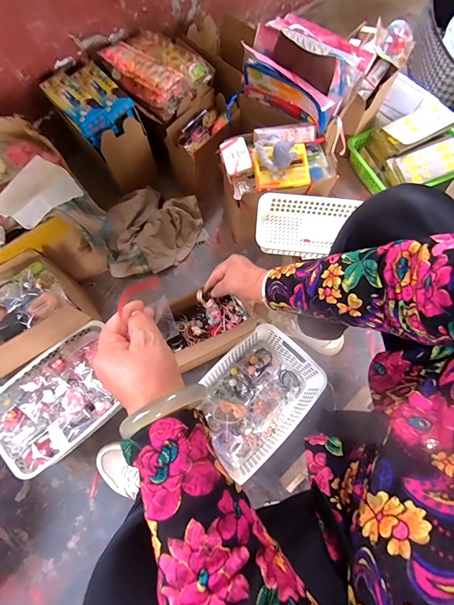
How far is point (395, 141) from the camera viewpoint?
2.886ft

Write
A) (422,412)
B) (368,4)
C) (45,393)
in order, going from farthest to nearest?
(368,4) → (45,393) → (422,412)

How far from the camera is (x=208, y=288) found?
55.2cm

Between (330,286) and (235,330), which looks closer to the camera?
(330,286)

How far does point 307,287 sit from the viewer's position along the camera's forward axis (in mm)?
401

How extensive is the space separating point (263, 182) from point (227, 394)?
474mm

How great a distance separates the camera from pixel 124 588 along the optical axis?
0.896 feet

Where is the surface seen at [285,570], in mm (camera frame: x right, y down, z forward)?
(44, 201, 238)

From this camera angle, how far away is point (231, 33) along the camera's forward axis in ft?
3.04

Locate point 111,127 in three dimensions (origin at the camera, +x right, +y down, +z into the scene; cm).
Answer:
(-27.9, -42.4, 76.7)

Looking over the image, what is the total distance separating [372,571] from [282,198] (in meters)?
0.61

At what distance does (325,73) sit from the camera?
652mm

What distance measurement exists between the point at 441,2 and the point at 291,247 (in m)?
1.14

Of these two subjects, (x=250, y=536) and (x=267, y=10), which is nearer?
(x=250, y=536)

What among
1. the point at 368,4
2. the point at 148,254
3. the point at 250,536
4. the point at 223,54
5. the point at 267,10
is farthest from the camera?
the point at 368,4

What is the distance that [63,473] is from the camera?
69.1 cm

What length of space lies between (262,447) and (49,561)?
1.581 feet

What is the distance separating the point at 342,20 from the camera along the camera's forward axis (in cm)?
137.8

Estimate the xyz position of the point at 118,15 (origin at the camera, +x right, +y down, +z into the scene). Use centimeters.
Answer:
(-28.3, -74.9, 82.9)

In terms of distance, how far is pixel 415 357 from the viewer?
1.252 ft

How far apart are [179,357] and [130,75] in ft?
2.33

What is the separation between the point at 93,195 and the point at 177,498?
3.429ft

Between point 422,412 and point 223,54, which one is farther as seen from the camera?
point 223,54
